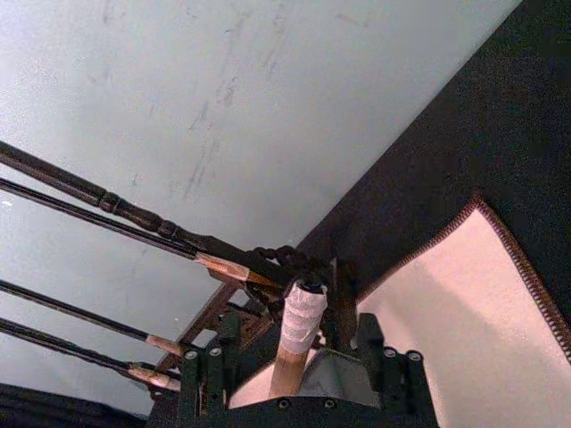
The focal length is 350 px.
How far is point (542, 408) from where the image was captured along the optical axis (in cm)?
14.4

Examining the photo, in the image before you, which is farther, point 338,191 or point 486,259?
point 338,191

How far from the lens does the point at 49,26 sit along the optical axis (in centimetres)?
31.4

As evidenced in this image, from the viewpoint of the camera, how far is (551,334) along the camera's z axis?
0.499 ft

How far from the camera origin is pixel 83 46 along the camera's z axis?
0.323m

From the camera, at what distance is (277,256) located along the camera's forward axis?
283 millimetres

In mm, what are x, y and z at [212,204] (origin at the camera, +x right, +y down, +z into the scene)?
(-89, -12, 442)

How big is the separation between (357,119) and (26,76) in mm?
333

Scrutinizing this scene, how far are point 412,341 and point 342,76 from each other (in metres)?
0.235

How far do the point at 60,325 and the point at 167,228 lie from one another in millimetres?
599

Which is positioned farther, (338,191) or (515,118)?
(338,191)

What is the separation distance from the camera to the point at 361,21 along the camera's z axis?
11.59 inches

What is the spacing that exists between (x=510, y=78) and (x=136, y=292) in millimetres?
573

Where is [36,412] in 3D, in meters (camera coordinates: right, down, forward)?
(-0.625, 0.501, 0.880)

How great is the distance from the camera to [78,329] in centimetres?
68.1

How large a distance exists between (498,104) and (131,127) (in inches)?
13.44

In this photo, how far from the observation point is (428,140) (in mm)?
303

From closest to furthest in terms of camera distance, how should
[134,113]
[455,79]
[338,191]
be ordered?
[455,79] < [134,113] < [338,191]

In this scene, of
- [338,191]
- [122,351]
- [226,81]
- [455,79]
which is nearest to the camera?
[455,79]

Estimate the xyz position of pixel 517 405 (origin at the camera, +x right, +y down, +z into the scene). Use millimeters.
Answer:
(103, 84, 153)

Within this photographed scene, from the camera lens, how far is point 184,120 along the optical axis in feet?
1.205

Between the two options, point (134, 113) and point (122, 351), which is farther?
point (122, 351)

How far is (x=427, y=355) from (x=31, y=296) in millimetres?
313
